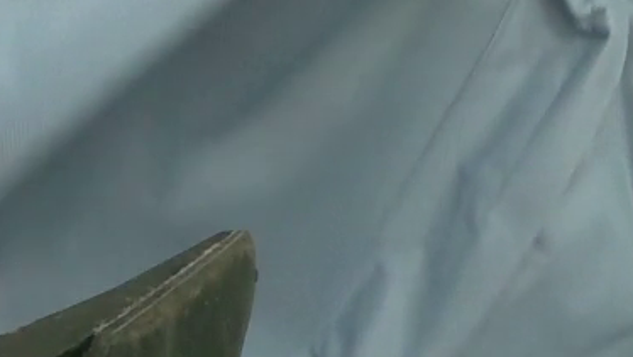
**The spot at pixel (420,256) is how far from the spot at pixel (486,339)? Use meters. A rough figure will do.**
0.06

**How far from the camera would you say the spot at pixel (486,339) is? Use meters. A rough figure will do.**
0.34

**Guess how far the spot at pixel (354,36) is from the lens. Use meters. A rough figure will do.**
0.29

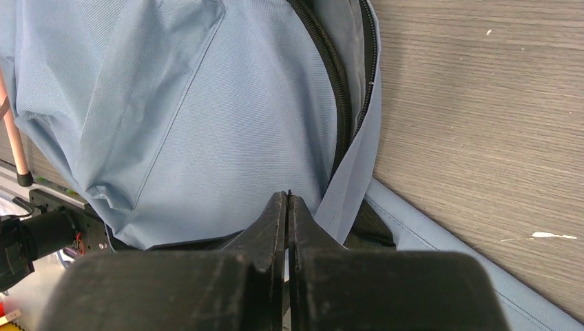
**The spot at pixel (442,211) is how far from the spot at pixel (129,12)? Use meters. A rough figure will do.**
0.30

**How far from the camera would you say the spot at pixel (105,25) is? Use meters. A rough figure will do.**
0.24

**Guess how far the spot at pixel (34,72) is from the lens. Use meters. A rough figure will do.**
0.28

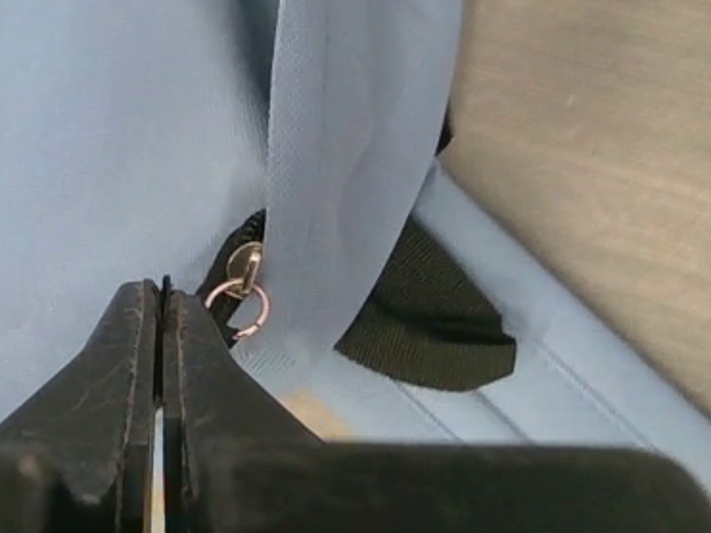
**The spot at pixel (204,438) is how far from the spot at pixel (533,127)? Use meters. A rough figure will do.**
0.23

**How far from the camera would you say the spot at pixel (514,160) is? Use meters. A rough figure will do.**
0.29

**Guess how far the spot at pixel (533,127) is from the lens. Use meters. A rough figure will do.**
0.29

